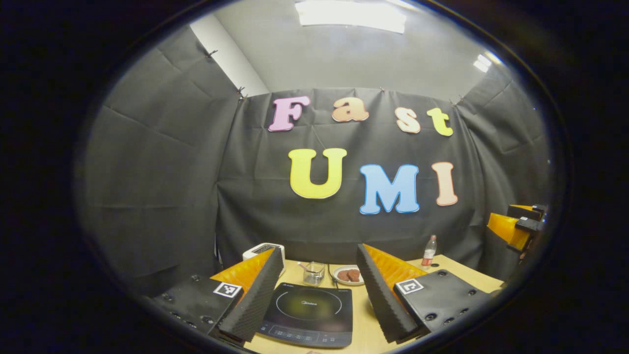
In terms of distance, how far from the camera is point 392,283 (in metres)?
0.072

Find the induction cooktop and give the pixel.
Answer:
(309,314)

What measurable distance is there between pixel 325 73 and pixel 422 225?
2.687 meters

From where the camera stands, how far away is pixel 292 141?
1016 mm

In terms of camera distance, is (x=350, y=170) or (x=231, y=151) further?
(x=231, y=151)

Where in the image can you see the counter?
(365, 324)

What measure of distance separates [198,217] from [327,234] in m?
0.802

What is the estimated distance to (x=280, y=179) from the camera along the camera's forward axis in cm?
95.9

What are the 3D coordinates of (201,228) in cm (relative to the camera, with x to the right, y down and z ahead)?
(-71.2, 34.7, 75.3)

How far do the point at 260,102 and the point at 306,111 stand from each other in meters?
0.465

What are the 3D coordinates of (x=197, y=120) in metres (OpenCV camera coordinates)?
(-0.765, -0.438, 0.741)

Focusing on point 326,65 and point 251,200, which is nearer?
point 251,200

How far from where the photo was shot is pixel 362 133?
3.167 ft

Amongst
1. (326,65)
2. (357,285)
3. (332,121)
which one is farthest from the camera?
(326,65)

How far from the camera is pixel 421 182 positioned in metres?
0.832

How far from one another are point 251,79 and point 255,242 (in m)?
2.444

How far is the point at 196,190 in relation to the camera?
0.767 meters

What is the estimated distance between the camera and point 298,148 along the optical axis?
997 mm

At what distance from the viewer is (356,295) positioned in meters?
0.470
